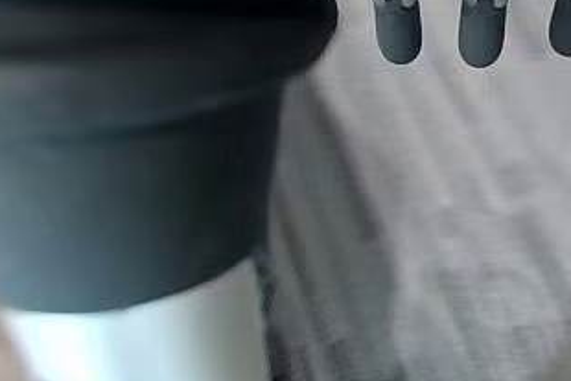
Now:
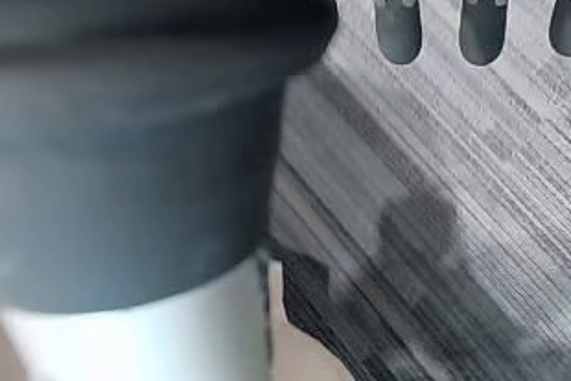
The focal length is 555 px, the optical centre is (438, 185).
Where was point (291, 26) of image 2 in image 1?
on the gripper
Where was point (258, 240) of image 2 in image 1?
on the gripper
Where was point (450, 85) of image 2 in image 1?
[450, 160]
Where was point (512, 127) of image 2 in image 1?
[489, 215]
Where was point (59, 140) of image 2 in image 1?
on the gripper
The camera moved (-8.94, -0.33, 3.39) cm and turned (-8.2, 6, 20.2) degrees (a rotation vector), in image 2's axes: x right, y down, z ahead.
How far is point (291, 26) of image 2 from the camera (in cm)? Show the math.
Same point in image 1: it moves with the camera, so can't triangulate
Estimated depth ≈ 5.5 cm
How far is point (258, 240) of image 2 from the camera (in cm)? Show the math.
Same point in image 1: it moves with the camera, so can't triangulate
Estimated depth ≈ 6.8 cm
